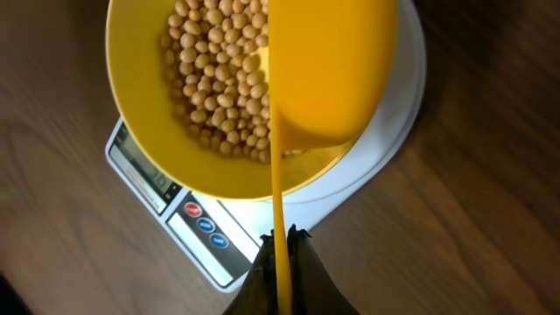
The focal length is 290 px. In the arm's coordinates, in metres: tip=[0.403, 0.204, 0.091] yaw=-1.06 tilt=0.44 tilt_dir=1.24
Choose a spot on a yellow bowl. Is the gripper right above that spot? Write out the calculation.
Yellow bowl: at (132, 115)
Where the gripper would land: (316, 203)
Gap right in the image: about -0.075 m
Gap up in the image: about 0.050 m
Image right, in the arm's axes = (cos(yaw), sin(yaw)) = (cos(-1.06), sin(-1.06)) = (0.489, -0.872)
Image up, in the arm's axes = (-sin(yaw), cos(yaw)) = (0.872, 0.489)
Move = gap right * image right + gap up * image up = -0.075 * (0.489, -0.872) + 0.050 * (0.872, 0.489) = (0.007, 0.090) m
Target = tip + move = (0.403, 0.204) + (0.007, 0.090) = (0.410, 0.294) m
Distance to move = sqrt(0.007^2 + 0.090^2) = 0.090 m
Lined up (within 0.02 m)? 0.090 >= 0.02, so no
